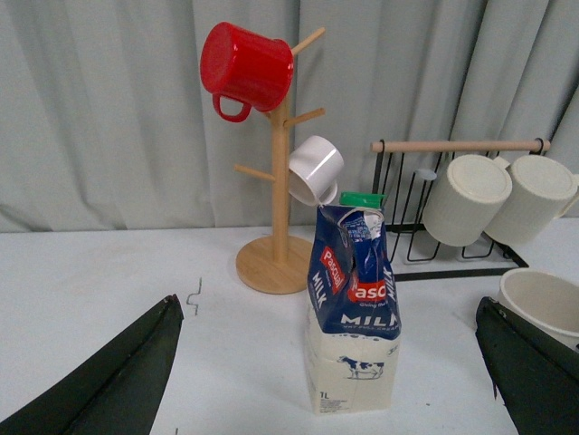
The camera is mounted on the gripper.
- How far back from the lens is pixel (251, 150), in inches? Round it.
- 20 inches
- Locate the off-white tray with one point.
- no off-white tray visible
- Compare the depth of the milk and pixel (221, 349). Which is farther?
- pixel (221, 349)
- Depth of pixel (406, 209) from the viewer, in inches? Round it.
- 22 inches
